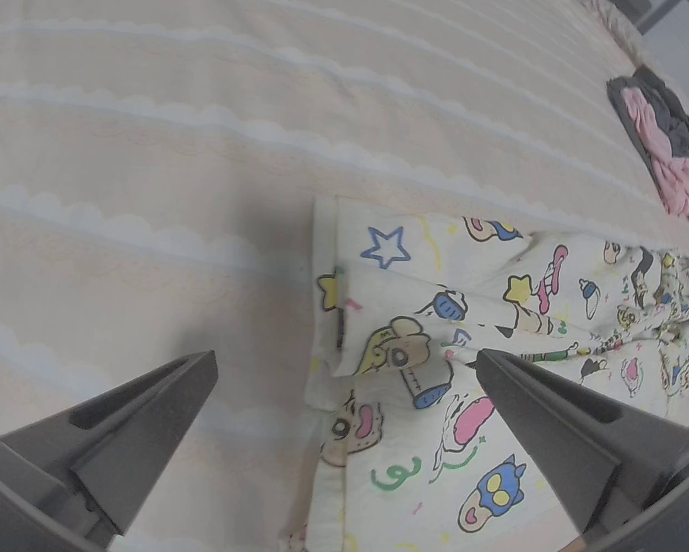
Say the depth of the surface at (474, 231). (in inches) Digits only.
6.4
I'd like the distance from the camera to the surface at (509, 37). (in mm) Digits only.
273
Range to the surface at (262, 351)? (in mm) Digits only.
134
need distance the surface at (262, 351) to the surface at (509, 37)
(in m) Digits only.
0.469
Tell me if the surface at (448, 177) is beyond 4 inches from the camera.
Yes
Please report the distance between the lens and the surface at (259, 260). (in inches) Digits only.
5.5
